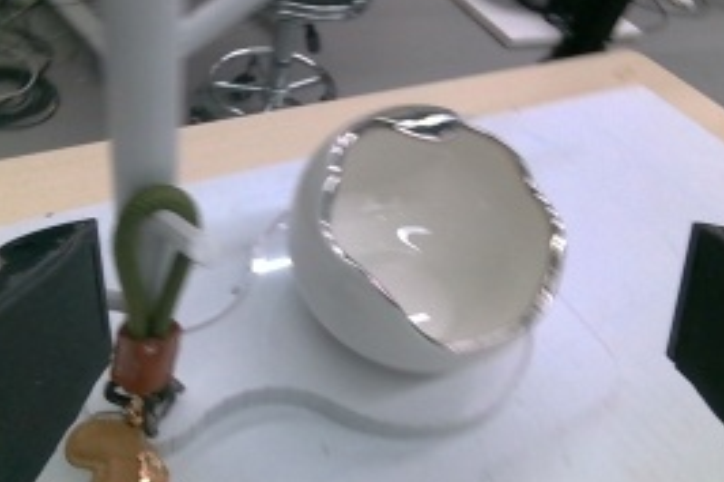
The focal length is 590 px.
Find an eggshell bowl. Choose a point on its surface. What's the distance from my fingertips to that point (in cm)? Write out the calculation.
Where the fingertips would meet: at (379, 251), depth ≈ 11.4 cm
Eggshell bowl: at (428, 232), depth ≈ 33.1 cm
Ahead = object depth - fingertip depth = 33.1 - 11.4 = 21.7 cm
Right of the fingertips ≈ 4.6 cm
Down from the fingertips ≈ 0.4 cm
Straight-line distance = √(ahead² + right² + down²) = √(21.7² + 4.6² + 0.4²) = 22.2 cm
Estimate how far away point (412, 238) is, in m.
0.331
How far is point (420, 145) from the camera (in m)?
0.314
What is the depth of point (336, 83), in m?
1.742
